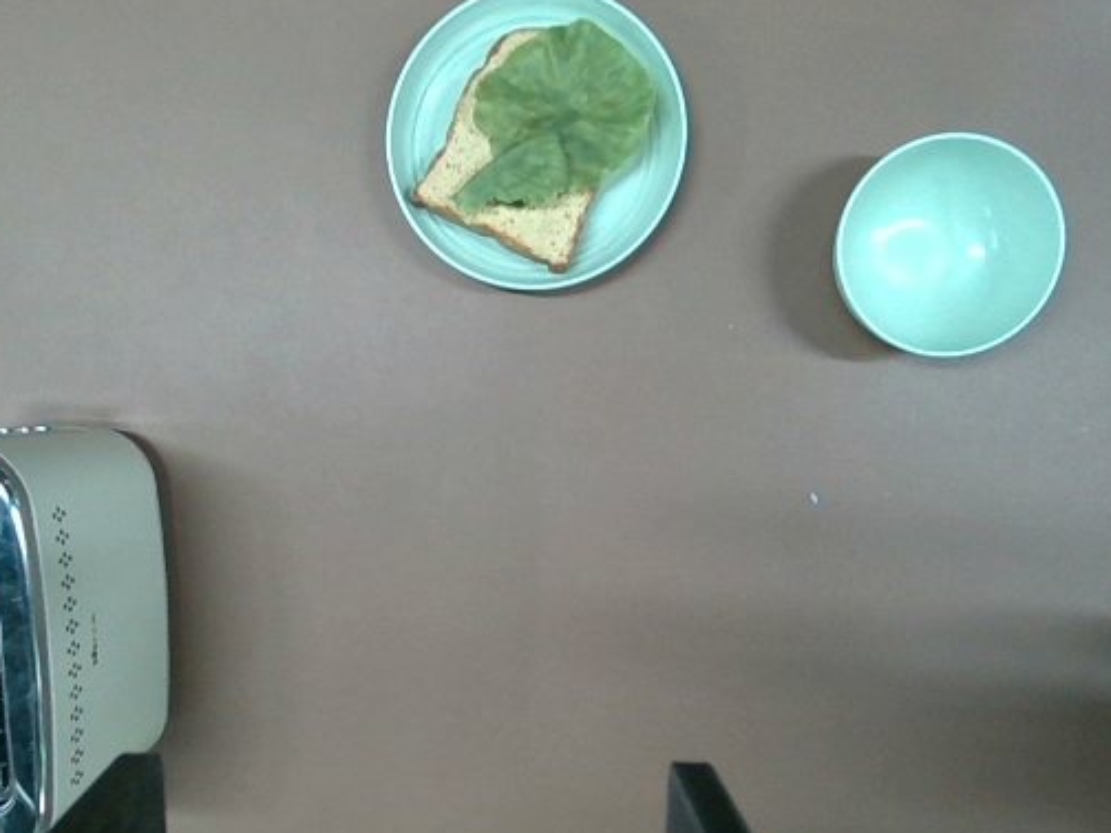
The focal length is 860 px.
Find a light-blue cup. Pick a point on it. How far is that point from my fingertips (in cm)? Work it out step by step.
Where the fingertips would meet: pixel (417, 808), depth ≈ 16.4 cm
Light-blue cup: pixel (953, 233), depth ≈ 55.4 cm
Forward = object depth − fingertip depth = 55.4 − 16.4 = 39.0 cm
Right of the fingertips ≈ 32.5 cm
Down from the fingertips ≈ -22.6 cm
Total distance = √(forward² + right² + down²) = √(39.0² + 32.5² + (-22.6)²) = 55.6 cm
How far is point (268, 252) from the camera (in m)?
0.610
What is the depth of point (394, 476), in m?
0.617
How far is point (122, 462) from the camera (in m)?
0.585
